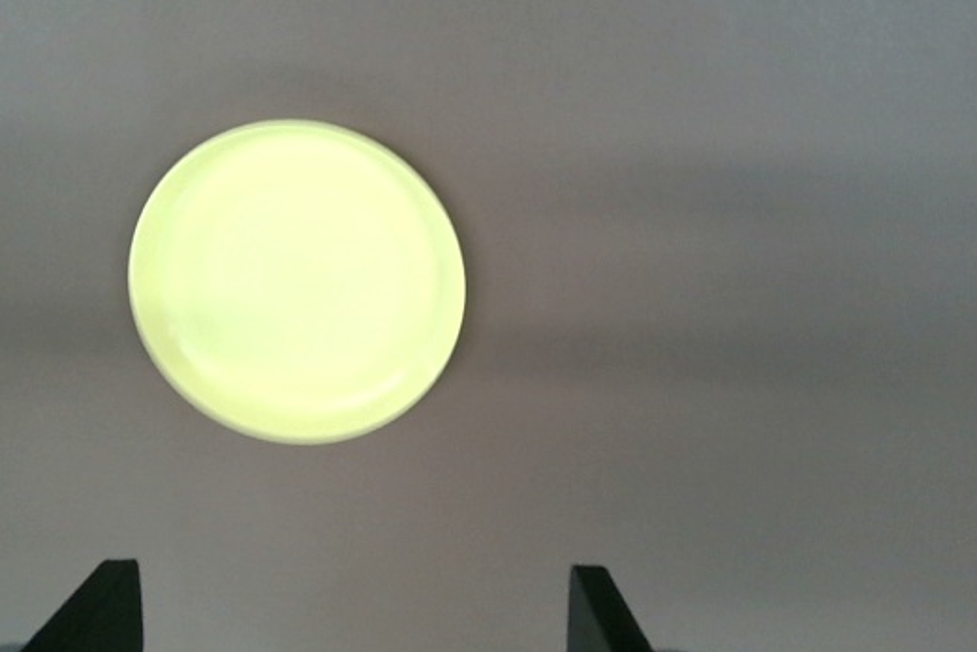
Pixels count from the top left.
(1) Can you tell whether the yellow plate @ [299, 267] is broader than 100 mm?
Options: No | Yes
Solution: Yes
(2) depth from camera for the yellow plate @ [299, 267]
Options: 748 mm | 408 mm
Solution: 408 mm
